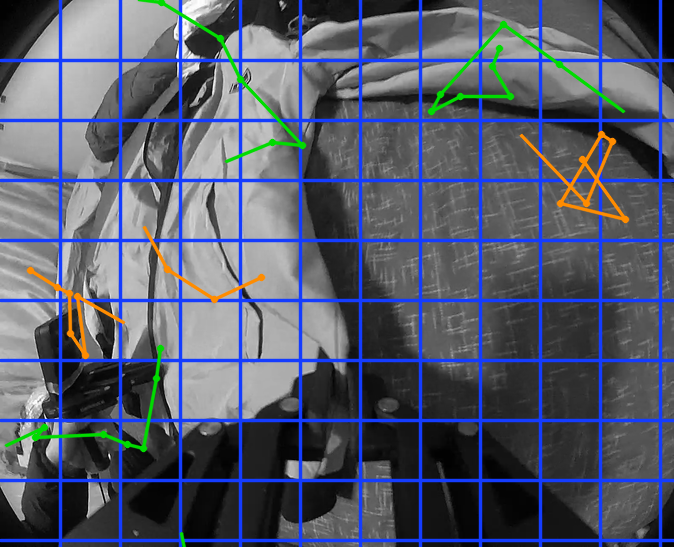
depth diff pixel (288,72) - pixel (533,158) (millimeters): 55
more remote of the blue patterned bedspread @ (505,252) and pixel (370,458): blue patterned bedspread @ (505,252)
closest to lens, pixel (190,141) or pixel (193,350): pixel (193,350)
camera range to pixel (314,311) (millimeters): 120
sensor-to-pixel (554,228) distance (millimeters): 94
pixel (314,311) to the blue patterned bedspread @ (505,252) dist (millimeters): 100
